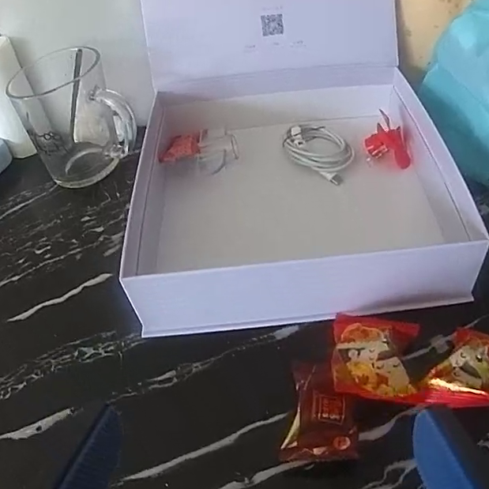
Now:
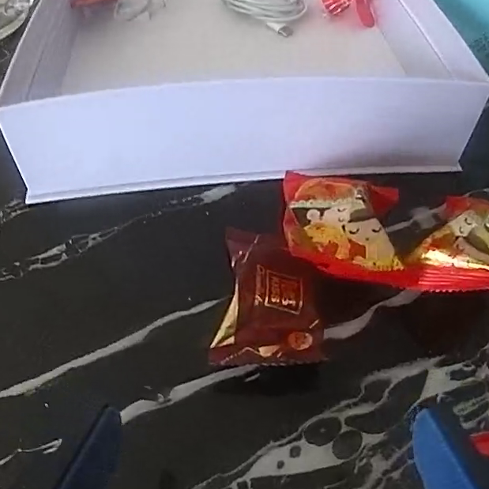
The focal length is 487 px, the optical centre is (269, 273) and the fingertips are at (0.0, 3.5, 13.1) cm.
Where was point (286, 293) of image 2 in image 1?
[333, 410]
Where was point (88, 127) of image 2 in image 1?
[191, 292]
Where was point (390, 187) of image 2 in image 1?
[413, 323]
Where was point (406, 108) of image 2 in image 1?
[424, 266]
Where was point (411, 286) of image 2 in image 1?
[421, 403]
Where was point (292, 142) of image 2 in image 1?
[340, 294]
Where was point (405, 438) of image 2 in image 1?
out of view
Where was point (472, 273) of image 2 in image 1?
[463, 395]
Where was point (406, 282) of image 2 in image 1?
[417, 401]
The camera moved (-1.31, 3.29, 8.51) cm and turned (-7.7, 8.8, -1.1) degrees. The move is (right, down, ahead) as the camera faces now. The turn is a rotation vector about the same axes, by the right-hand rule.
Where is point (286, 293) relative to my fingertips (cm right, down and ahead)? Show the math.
Same point in image 1: (333, 410)
Lens distortion: too large to triangulate
Depth ≈ 18.5 cm
Right of the camera = (x - centre x) * depth / focal length = (286 - 269) * 18.5 / 487 = 0.6 cm
Down from the camera = (y - centre y) * depth / focal length = (293 - 273) * 18.5 / 487 = 0.8 cm
Offset = (right, down, depth) - fingertips = (0.6, 0.8, 18.5) - (0.0, 3.5, 13.1) = (0.6, -2.7, 5.4) cm
Is that point where the fingertips would close? no
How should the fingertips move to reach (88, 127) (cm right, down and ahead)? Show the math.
Same point in image 1: (191, 292)
Lens distortion: too large to triangulate
Depth ≈ 18.7 cm
Right of the camera ≈ -7.6 cm
Down from the camera ≈ -6.1 cm
Offset = (right, down, depth) - fingertips = (-7.6, -6.1, 18.7) - (0.0, 3.5, 13.1) = (-7.6, -9.6, 5.6) cm
Is that point where the fingertips would close? no
